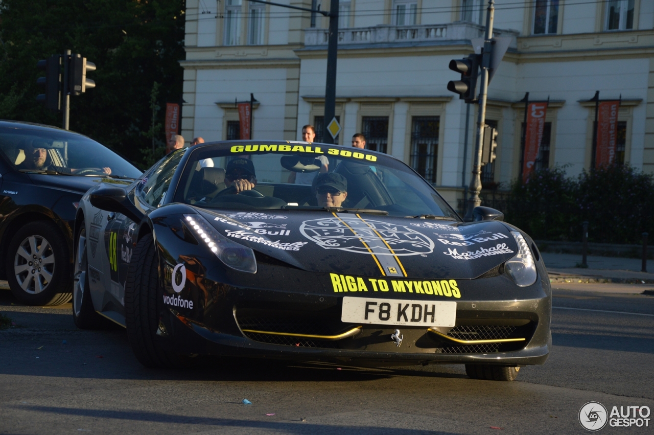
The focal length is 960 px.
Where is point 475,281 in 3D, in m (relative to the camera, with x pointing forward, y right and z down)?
(4.86, 0.76, 0.33)

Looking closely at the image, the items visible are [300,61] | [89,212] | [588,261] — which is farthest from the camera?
[300,61]

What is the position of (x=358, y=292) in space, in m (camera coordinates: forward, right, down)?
(4.61, 0.15, 0.36)

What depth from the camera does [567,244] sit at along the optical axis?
22.7 meters

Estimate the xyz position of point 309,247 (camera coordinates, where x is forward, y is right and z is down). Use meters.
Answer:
(4.88, -0.09, 0.15)

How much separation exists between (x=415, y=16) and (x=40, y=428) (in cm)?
2959

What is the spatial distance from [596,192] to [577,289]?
959cm

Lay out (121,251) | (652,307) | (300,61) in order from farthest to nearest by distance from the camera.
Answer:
(300,61)
(652,307)
(121,251)

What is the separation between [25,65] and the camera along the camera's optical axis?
42.4m

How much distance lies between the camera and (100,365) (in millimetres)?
5477

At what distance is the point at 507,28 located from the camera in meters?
30.6

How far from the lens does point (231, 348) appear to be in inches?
184

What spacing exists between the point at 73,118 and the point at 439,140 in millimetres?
20310

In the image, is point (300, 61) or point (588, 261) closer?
point (588, 261)

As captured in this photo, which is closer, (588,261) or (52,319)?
(52,319)

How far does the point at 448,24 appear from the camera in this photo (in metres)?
29.5

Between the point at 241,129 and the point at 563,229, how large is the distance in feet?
51.4

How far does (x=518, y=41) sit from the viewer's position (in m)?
30.4

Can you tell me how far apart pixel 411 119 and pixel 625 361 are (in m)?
24.6

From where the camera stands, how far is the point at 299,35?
34844 millimetres

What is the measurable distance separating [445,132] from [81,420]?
87.2 feet

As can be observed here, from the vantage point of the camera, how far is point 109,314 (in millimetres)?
6234
